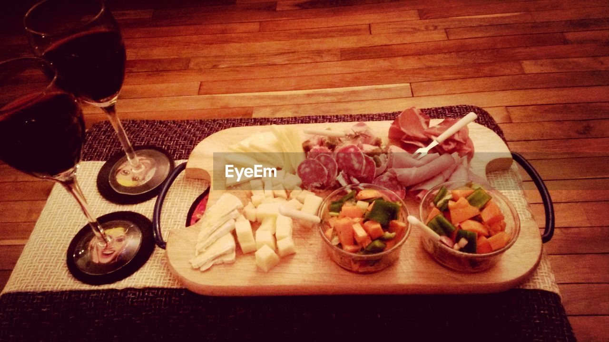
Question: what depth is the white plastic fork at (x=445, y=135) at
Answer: 23.0 in

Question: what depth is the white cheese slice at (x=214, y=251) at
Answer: 21.1 in

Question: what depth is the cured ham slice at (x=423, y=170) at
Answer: 22.1 in

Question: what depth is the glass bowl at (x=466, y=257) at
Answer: 19.3 in

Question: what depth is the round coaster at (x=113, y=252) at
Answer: 22.1 in

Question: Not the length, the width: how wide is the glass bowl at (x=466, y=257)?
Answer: 3.9 in

